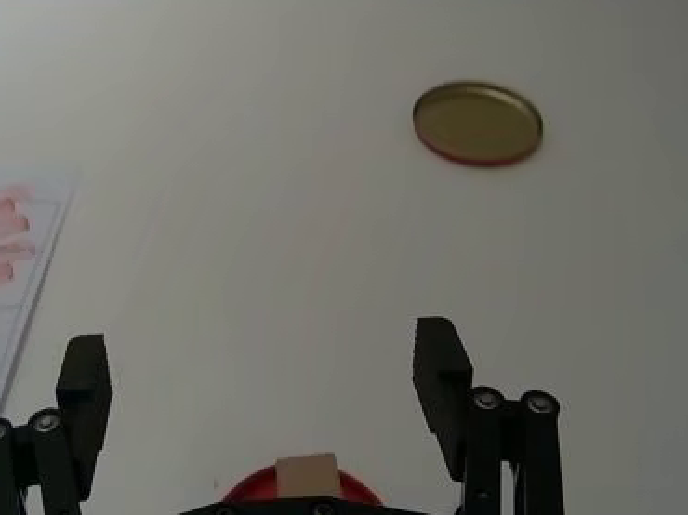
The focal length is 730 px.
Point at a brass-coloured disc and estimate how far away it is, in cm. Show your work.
Location: (476, 123)
Opposite edges: (413, 124), (542, 124)
Apparent size = 542 - 413 = 129 px
Real size: about 7.0 cm
Depth = focal length * real size / apparent size = 730 * 7.0 / 129 = 39.6 cm
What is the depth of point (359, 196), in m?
0.374
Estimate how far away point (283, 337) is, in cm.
32.2
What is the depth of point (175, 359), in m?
0.315
